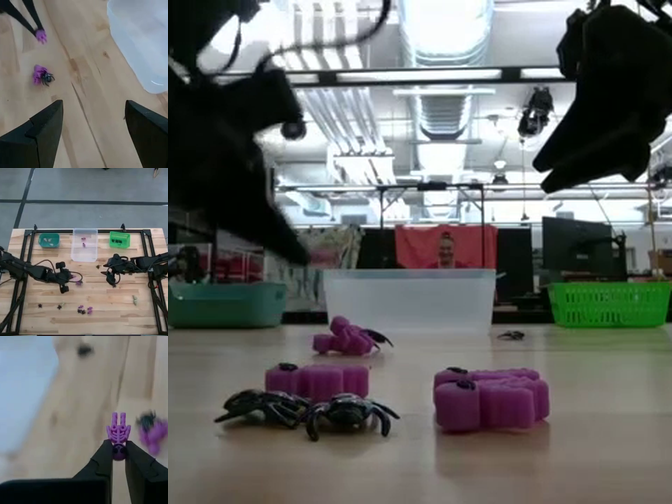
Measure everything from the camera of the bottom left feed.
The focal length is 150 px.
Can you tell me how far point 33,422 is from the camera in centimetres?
22.2

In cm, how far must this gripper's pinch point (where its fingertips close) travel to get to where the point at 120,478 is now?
6.8

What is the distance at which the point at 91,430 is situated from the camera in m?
0.191

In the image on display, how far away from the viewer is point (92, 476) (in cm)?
5.9

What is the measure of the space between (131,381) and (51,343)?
0.175 m

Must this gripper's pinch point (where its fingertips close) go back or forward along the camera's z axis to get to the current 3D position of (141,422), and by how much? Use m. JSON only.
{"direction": "forward", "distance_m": 0.061}

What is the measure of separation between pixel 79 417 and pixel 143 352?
139 millimetres

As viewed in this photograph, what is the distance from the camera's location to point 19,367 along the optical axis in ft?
0.925

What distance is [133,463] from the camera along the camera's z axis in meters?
0.078

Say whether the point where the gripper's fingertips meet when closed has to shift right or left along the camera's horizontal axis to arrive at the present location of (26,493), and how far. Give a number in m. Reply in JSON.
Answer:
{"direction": "left", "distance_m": 0.039}

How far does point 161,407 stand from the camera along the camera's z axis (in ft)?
0.580

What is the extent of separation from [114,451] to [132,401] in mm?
112

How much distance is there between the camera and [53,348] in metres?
0.280

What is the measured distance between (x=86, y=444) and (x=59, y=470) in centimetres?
4.3

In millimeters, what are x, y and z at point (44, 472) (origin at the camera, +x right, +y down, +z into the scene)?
(-46, 63, 186)

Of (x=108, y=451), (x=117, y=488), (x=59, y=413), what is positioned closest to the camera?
(x=108, y=451)

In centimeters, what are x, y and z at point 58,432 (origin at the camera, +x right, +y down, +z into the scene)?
(-3.2, 1.6, 20.4)

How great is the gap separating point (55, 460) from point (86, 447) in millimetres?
40

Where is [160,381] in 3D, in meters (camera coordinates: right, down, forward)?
(0.103, -0.052, 0.192)

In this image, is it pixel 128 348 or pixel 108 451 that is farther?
pixel 128 348

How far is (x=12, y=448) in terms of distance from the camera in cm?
21.3

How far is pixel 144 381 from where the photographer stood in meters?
0.199

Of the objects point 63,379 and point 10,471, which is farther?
point 63,379

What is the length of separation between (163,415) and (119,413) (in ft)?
0.175

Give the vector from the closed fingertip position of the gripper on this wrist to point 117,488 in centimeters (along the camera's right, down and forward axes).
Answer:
(1.0, 5.2, 4.7)

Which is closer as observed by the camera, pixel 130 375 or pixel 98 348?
pixel 130 375

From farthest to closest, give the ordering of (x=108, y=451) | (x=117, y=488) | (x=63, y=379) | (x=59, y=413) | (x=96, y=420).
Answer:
(x=63, y=379), (x=59, y=413), (x=96, y=420), (x=117, y=488), (x=108, y=451)
